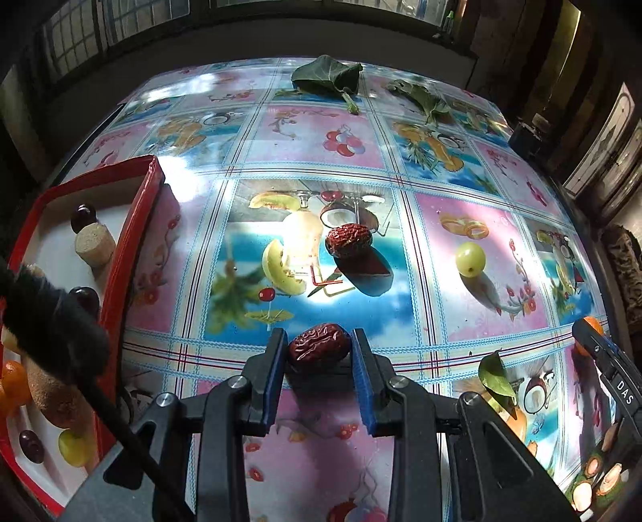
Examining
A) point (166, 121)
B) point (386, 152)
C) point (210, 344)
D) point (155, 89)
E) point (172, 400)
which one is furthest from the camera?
point (155, 89)

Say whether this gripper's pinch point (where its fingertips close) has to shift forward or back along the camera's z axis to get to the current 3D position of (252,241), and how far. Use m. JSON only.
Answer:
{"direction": "forward", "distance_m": 0.026}

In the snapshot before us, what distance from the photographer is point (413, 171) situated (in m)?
0.21

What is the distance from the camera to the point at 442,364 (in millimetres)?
127

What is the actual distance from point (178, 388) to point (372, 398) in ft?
0.34

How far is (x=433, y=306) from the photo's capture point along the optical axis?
0.14 meters

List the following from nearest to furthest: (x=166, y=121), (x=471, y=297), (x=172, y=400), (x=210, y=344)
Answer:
(x=172, y=400) < (x=210, y=344) < (x=471, y=297) < (x=166, y=121)

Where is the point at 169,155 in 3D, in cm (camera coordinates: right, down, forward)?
(-15.3, -11.9, 20.0)

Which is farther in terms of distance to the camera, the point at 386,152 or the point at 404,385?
the point at 386,152

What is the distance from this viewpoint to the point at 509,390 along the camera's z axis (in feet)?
0.36

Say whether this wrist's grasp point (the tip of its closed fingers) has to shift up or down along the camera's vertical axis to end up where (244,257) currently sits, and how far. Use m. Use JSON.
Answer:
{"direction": "up", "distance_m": 0.044}

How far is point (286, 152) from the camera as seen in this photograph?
20.3cm

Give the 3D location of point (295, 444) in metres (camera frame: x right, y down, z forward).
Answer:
(-0.012, 0.087, 0.102)

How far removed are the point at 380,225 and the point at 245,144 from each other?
5.88 inches

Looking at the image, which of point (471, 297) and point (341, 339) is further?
point (471, 297)

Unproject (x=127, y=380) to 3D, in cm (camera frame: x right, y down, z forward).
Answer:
(-11.5, 6.5, 10.4)

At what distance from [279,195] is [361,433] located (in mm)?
165

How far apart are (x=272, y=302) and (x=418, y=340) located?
0.09 m

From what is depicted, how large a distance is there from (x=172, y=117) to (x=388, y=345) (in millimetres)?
365

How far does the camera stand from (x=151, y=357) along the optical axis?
11.4 cm

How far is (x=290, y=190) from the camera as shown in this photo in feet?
0.59

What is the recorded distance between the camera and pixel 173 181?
0.592ft

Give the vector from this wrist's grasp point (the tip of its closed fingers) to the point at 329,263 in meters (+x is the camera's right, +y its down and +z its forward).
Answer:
(0.007, -0.040, 0.022)

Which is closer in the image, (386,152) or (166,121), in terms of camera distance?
(386,152)

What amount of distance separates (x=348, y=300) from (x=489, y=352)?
0.10 meters

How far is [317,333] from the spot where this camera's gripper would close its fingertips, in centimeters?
2.0

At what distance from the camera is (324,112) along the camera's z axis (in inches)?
9.87
